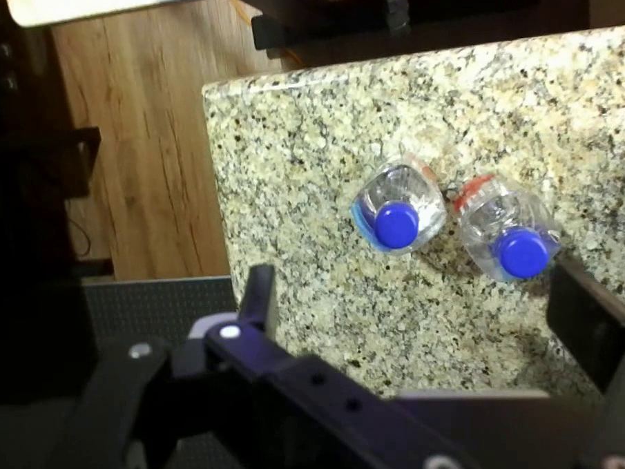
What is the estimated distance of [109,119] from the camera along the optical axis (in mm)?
1452

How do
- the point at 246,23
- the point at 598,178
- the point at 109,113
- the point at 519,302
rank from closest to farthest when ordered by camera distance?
the point at 598,178, the point at 519,302, the point at 246,23, the point at 109,113

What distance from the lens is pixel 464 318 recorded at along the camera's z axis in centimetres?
52.7

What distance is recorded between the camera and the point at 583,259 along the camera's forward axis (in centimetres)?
49.0

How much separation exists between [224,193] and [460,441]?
1.574ft

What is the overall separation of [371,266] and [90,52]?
1233 millimetres

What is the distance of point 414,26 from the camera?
114.3cm

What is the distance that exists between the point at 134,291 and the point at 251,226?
1147 millimetres

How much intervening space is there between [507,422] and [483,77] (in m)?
0.435

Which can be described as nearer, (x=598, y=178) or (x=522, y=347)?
(x=598, y=178)

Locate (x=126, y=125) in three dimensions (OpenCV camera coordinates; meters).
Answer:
(-0.526, -0.310, 1.448)

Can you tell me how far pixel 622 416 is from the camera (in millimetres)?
81

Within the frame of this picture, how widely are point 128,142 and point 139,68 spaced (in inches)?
8.16

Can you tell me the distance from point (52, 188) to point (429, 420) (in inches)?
65.26

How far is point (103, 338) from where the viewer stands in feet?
5.355

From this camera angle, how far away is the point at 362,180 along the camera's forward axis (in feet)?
1.680

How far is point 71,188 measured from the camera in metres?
1.523

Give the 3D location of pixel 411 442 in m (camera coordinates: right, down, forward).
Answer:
(0.015, 0.030, 0.074)

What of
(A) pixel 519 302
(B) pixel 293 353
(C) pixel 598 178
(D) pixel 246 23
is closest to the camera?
(C) pixel 598 178

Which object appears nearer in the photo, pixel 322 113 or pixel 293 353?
pixel 322 113

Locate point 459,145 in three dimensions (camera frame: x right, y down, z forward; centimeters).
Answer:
(14.2, -8.6, 48.6)

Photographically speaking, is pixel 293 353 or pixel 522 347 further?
pixel 293 353

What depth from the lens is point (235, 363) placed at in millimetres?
105
